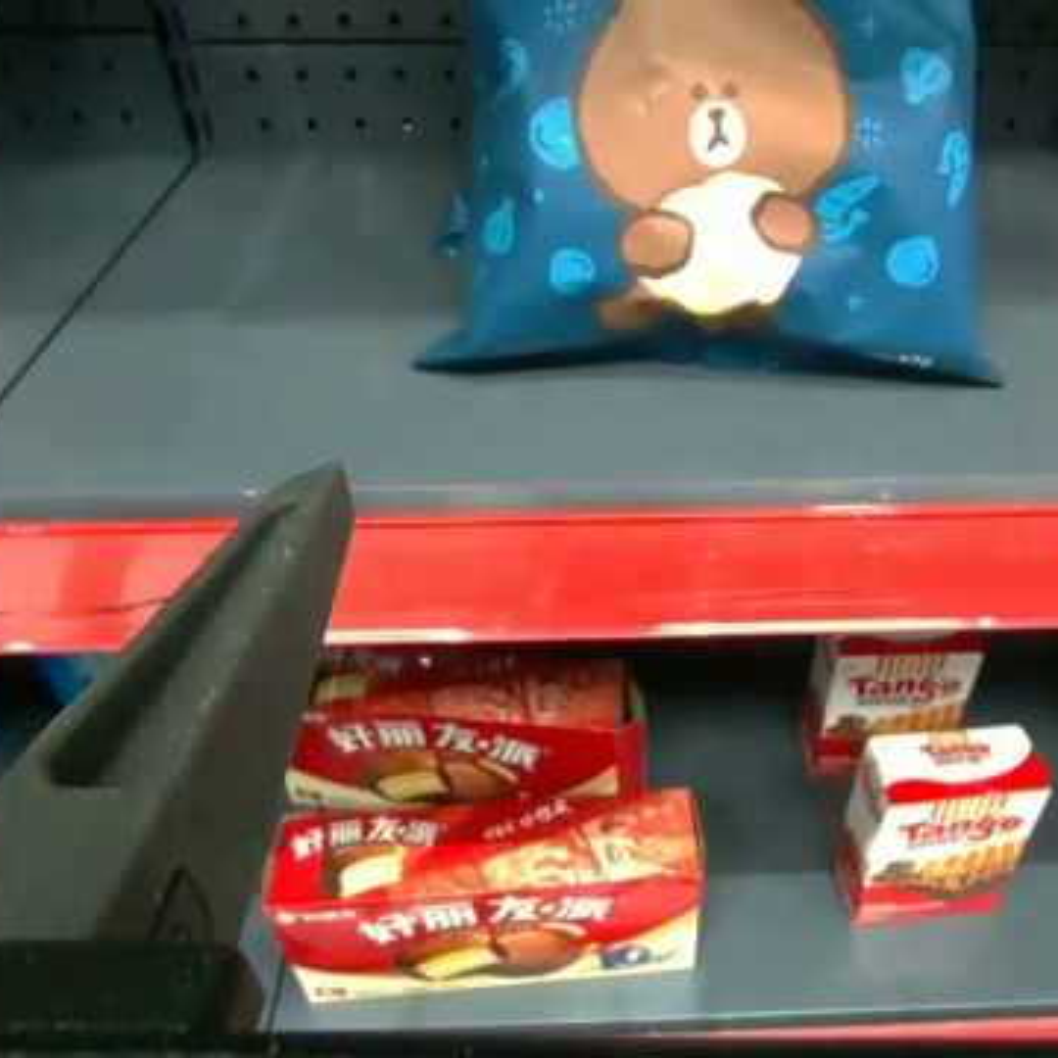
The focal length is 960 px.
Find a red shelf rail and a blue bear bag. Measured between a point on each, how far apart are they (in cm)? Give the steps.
Red shelf rail: pixel (586, 574), depth: about 30.2 cm
Blue bear bag: pixel (709, 218), depth: about 30.4 cm
Gap in the image plane: about 12.0 cm
Depth gap = 30.4 - 30.2 = 0.2 cm
Distance = sqrt(gap in the image plane^2 + depth gap^2) = sqrt(12.0^2 + 0.2^2) = 12.0 cm
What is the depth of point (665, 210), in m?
0.30
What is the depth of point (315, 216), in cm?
44.5
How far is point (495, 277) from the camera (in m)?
0.32
